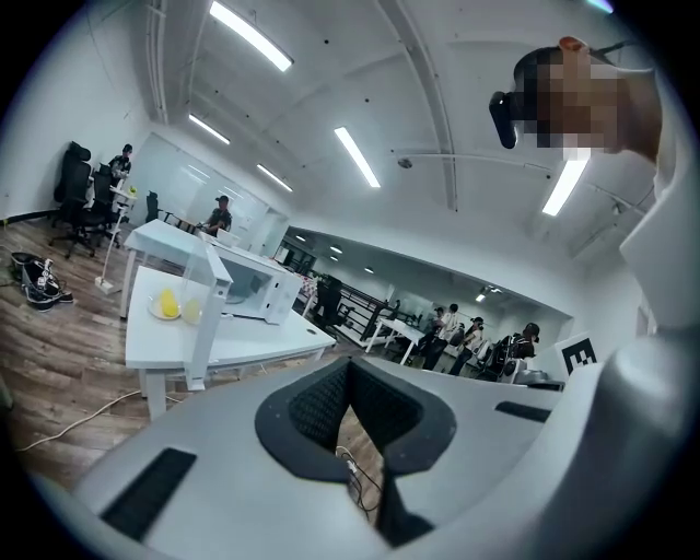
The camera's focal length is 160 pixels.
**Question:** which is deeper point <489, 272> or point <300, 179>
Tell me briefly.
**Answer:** That's point <300, 179>.

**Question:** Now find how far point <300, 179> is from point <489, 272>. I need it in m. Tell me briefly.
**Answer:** Somewhere around 6.00 m.

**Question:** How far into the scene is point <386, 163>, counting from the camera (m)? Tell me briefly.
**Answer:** About 2.96 m from the camera.

